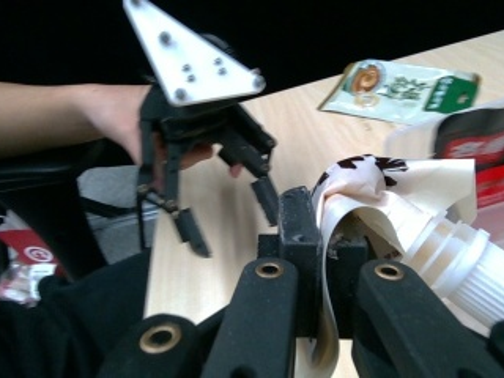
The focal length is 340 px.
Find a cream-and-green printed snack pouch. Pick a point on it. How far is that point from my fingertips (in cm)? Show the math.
Where the fingertips would meet: at (302, 209), depth ≈ 11.2 cm
Cream-and-green printed snack pouch: at (388, 90), depth ≈ 44.6 cm
Ahead = object depth - fingertip depth = 44.6 - 11.2 = 33.4 cm
Right of the fingertips ≈ 13.8 cm
Down from the fingertips ≈ -13.5 cm
Distance = √(ahead² + right² + down²) = √(33.4² + 13.8² + (-13.5)²) = 38.6 cm
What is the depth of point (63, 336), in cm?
31.9
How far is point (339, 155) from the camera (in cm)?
38.7
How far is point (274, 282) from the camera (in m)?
0.065
